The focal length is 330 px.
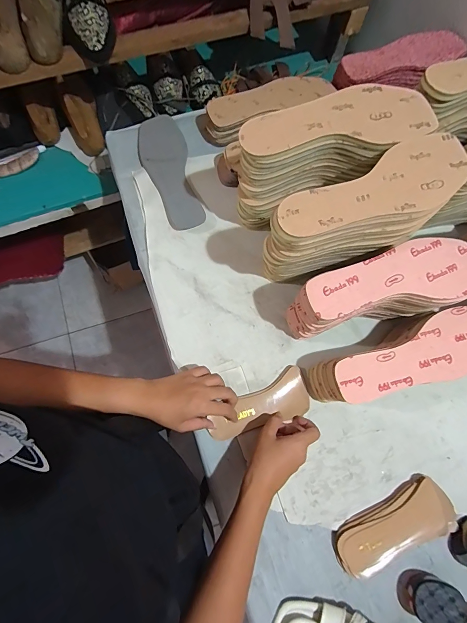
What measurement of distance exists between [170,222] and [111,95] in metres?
0.462

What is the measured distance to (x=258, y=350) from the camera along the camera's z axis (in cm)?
51.9

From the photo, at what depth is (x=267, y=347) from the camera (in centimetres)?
52.2

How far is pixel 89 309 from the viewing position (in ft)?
4.320

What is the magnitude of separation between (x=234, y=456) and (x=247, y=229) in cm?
37.0

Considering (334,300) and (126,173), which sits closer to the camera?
(334,300)

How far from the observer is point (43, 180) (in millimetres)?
764

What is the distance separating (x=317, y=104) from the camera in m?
0.394

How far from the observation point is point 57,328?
129.8 cm

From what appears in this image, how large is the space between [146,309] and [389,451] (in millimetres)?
1033

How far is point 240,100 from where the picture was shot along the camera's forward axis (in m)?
0.592

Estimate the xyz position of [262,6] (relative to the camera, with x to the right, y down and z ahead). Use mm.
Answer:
(57, -599, 647)

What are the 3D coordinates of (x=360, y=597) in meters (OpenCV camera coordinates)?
(0.167, 0.375, 0.433)

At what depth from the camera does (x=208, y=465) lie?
0.468 metres

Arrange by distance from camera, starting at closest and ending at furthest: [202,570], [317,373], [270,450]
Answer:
1. [202,570]
2. [270,450]
3. [317,373]

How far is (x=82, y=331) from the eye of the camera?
130.1 cm

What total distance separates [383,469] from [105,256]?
106.6 cm

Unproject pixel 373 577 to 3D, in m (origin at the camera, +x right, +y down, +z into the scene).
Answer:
(0.188, 0.357, 0.442)

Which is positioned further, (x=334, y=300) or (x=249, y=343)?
(x=249, y=343)

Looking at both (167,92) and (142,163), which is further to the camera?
(167,92)

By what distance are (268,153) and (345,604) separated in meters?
0.574

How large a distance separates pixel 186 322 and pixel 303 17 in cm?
67.6

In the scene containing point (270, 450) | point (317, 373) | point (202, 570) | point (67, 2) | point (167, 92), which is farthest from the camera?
point (167, 92)
